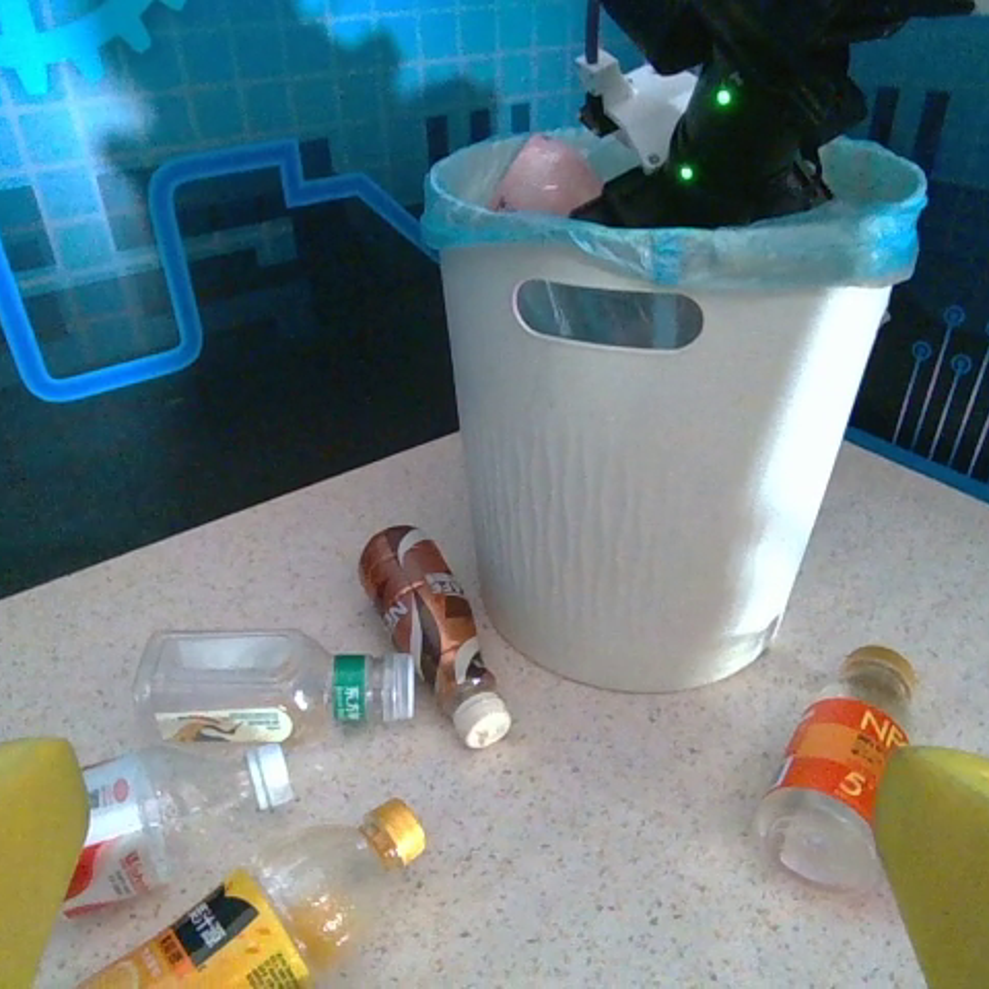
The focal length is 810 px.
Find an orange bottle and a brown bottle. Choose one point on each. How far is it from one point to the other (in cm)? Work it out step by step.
Orange bottle: pixel (835, 775), depth ≈ 38.4 cm
Brown bottle: pixel (433, 629), depth ≈ 50.8 cm
Gap across the image ≈ 20.5 cm
Depth gap = 50.8 - 38.4 = 12.4 cm
Straight-line distance = √(gap across the image² + depth gap²) = √(20.5² + 12.4²) = 24.0 cm
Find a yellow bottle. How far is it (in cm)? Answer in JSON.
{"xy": [248, 917], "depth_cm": 34.0}
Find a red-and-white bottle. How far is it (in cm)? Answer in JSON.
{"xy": [157, 804], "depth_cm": 39.7}
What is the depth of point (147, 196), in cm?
56.1
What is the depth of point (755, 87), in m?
0.326
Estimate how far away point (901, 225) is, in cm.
35.5
